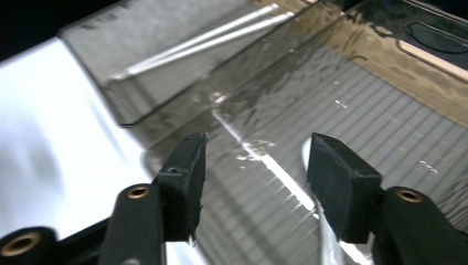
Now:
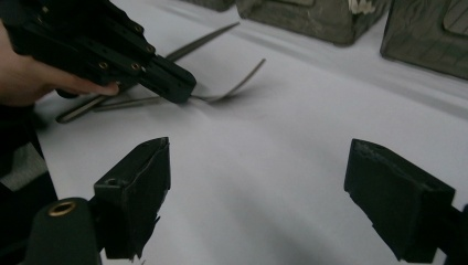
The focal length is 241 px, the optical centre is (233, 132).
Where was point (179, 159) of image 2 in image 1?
out of view
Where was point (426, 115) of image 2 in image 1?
out of view
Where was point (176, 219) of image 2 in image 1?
out of view
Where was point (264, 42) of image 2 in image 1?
out of view
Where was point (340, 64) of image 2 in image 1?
out of view
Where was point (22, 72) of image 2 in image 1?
out of view
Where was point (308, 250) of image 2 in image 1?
out of view
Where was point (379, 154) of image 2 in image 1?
on the gripper
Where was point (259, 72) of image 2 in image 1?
out of view
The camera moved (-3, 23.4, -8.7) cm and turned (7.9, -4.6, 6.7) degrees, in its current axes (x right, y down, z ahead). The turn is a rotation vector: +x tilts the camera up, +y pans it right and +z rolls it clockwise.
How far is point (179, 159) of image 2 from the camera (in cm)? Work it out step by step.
Same point in image 1: out of view, so can't triangulate
Depth by eye ≈ 18.6 cm
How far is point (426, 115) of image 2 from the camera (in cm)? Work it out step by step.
Same point in image 1: out of view, so can't triangulate
Depth by eye ≈ 15.5 cm
